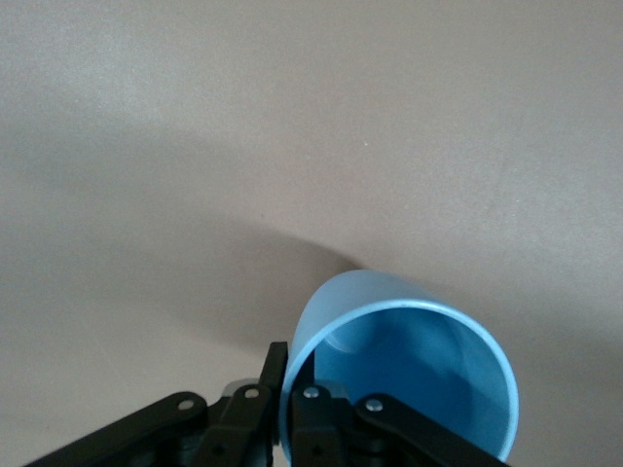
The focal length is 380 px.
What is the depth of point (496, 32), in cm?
19.8
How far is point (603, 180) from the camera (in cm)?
20.8
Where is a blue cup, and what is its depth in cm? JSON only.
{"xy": [382, 336], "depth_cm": 22.6}
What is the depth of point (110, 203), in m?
0.22
